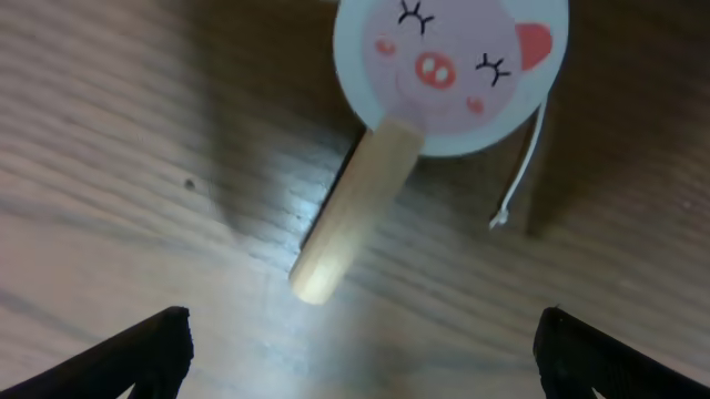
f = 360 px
Find x, y, z, in cm, such that the pale bare-wood handle is at the fingertip point plus (x, y, z) along the camera axes x right, y down, z forward.
(0.0, -3.1, -0.2)
With x right, y down, z forward as the camera axes, give the position of the pig toy relative to the gripper's fingertips in cm.
(2.1, -6.3, -1.6)
